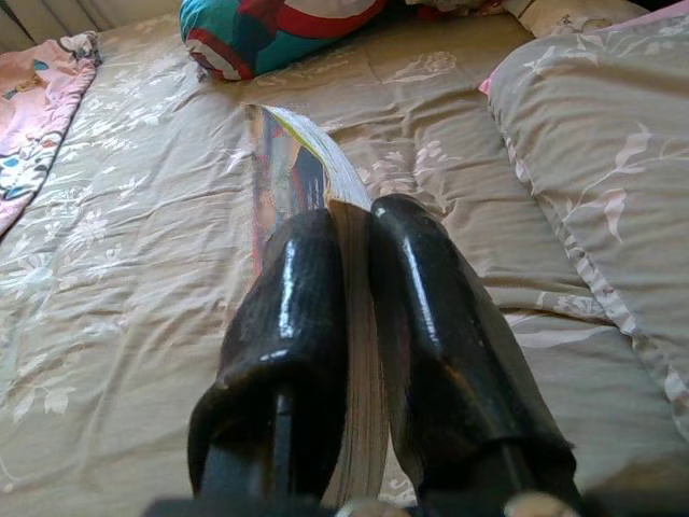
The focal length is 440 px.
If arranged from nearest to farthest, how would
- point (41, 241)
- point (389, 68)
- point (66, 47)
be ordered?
point (41, 241)
point (389, 68)
point (66, 47)

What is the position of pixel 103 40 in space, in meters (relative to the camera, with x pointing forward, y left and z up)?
(1.217, 0.678, 0.614)

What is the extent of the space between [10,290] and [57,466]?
1.043ft

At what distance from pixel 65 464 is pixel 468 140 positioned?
63.0cm

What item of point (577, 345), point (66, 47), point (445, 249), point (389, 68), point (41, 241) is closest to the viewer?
point (445, 249)

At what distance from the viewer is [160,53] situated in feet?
3.581

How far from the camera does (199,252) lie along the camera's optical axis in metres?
0.591

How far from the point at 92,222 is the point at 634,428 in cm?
75.2

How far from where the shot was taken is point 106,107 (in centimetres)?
95.0

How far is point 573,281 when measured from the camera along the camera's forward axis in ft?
1.399

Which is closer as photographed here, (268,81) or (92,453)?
(92,453)

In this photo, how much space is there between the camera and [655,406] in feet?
1.099

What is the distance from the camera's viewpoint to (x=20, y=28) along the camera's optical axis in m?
1.283

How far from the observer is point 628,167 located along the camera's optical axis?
0.392 m

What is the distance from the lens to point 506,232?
499 millimetres

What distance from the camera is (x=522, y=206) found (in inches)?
20.49

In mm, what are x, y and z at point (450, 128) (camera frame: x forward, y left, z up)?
(656, -168, 194)

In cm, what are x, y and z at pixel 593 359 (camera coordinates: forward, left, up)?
(37.3, -22.3, -9.2)

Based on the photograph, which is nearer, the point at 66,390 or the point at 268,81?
the point at 66,390

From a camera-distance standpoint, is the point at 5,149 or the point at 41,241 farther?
the point at 5,149

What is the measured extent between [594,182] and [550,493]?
1.367 feet

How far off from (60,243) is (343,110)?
1.674ft

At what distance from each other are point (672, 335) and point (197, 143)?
73.8 cm
